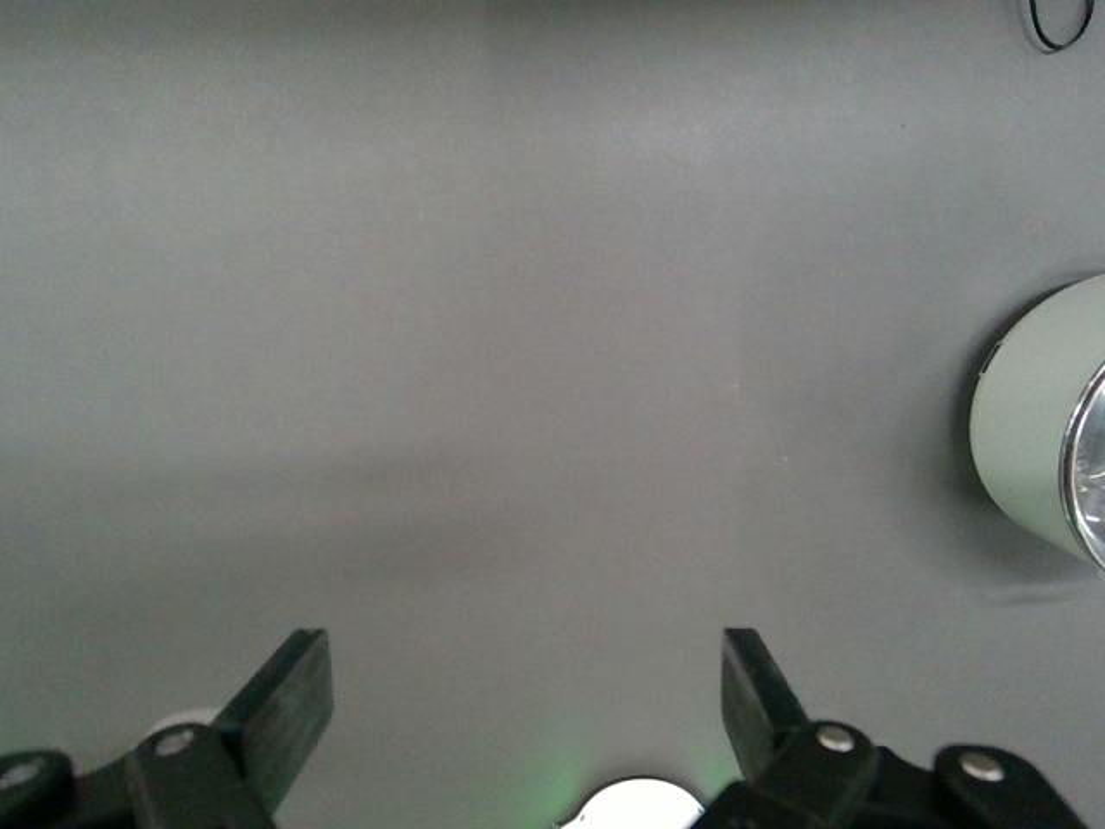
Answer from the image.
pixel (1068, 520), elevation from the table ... 5 inches
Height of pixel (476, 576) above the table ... 0 inches
